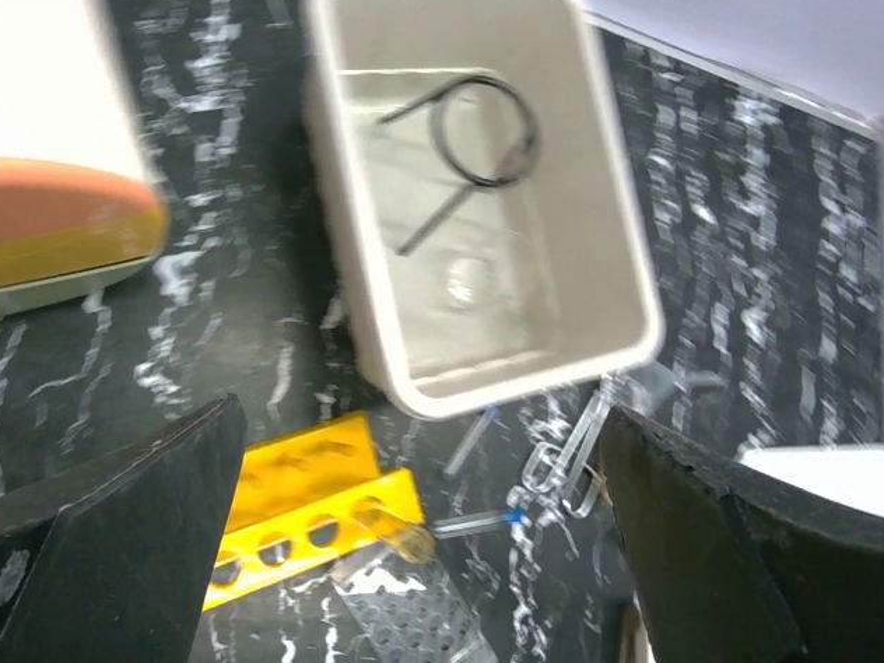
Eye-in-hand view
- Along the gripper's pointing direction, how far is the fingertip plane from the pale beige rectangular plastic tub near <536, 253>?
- Close to 31.7cm.
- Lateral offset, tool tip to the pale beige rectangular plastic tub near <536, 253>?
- It's 9.8cm to the right.
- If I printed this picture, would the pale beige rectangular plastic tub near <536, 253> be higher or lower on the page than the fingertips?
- The pale beige rectangular plastic tub near <536, 253> is higher in the picture.
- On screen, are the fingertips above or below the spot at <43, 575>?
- The fingertips appear above the spot at <43, 575> in the picture.
